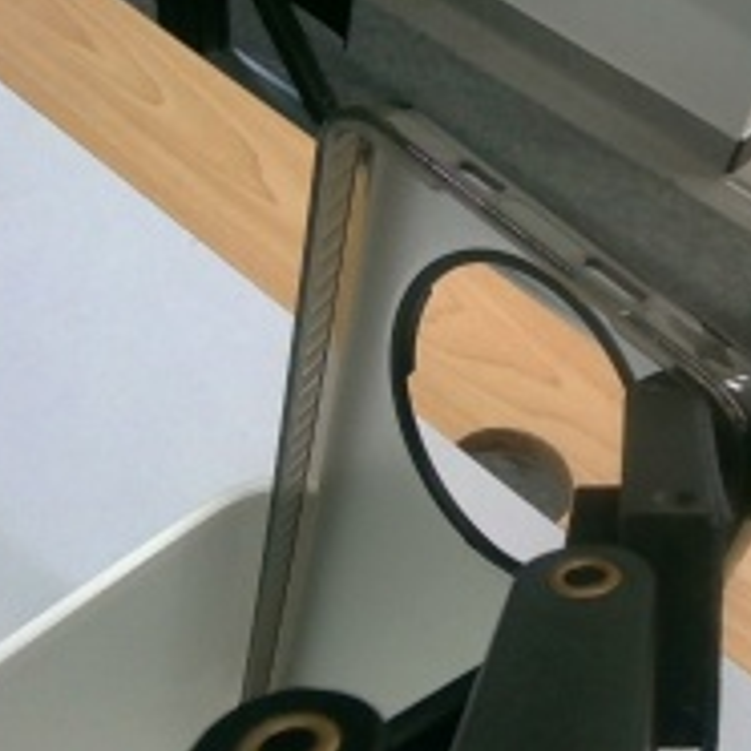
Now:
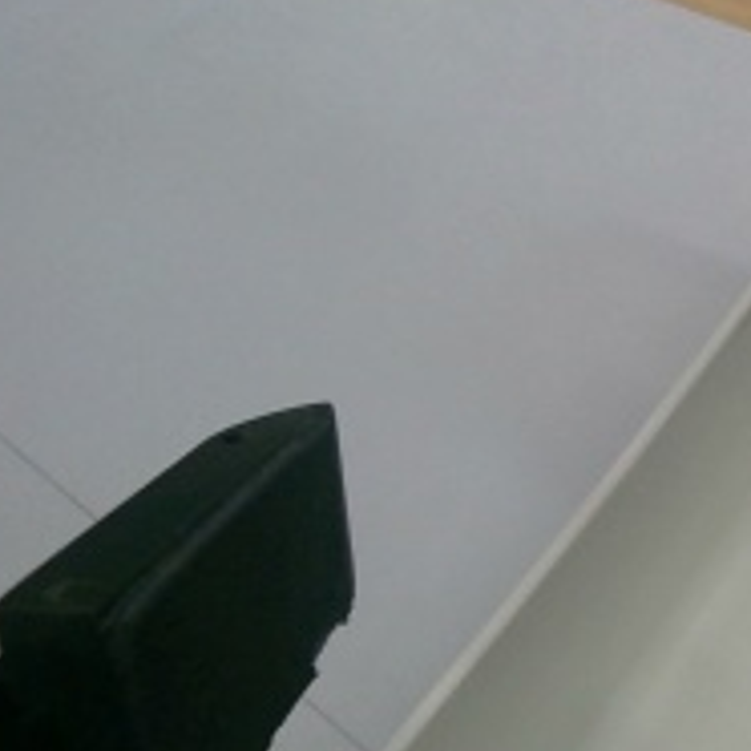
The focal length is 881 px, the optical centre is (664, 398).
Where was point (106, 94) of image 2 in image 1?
out of view
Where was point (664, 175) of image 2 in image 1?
[80, 458]
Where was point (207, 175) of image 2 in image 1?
out of view
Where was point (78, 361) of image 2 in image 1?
out of view
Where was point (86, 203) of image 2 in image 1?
out of view
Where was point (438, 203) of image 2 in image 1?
out of view
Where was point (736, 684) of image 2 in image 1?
out of view
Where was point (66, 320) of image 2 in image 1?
out of view
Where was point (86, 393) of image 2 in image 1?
out of view
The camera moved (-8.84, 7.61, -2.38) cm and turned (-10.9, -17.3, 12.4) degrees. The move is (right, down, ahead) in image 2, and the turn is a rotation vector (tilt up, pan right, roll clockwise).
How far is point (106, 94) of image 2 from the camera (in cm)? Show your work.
Same point in image 1: out of view, so can't triangulate
Depth by eye ≈ 37.9 cm
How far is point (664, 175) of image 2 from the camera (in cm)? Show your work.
Same point in image 1: (80, 458)
Lens distortion: small
Corrected for the turn = (80, 458) rotated by (10.9, 17.3, -12.4) degrees = (413, 374)
Parallax in x = 413 − 664 = -251 px
Pixels from centre = 413 − 664 = -251 px
Depth = (focal length × move right − pixels from centre × move ahead) / parallax = (881 × (-8.84) − (-251) × (-2.38)) / (-251) = (-7788.04 − 597.38) / (-251) = -8385.42 / (-251) = 33.4 cm
